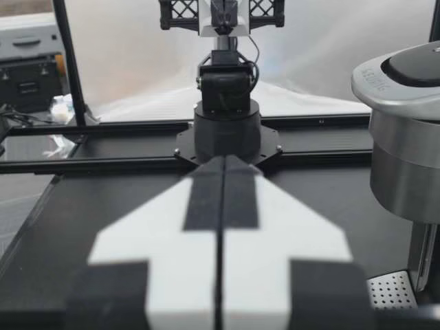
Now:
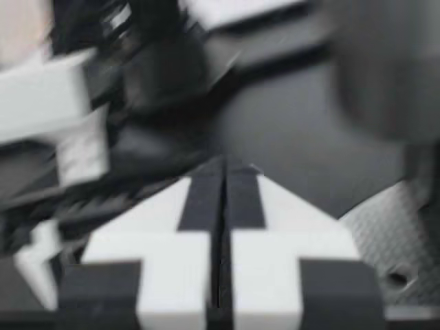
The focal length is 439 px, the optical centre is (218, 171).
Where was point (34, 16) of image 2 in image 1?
[118, 75]
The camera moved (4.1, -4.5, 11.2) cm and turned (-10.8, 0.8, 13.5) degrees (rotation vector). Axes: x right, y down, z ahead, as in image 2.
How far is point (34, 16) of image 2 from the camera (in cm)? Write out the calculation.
Match in image 1: (118, 75)
Lens distortion: small
Without the rotation = (118, 75) rotated by (10.8, -0.8, -13.5) degrees = (75, 13)
Shift in x = 75 − 34 = 41 px
Pixels from centre = 75 − 218 = -143 px
Depth = (focal length × move right − pixels from centre × move ahead) ÷ shift = (439 × 4.1 − (-143) × 11.2) ÷ 41 = (1799.9 − (-1601.6)) ÷ 41 = 3401.5 ÷ 41 = 83.0 cm
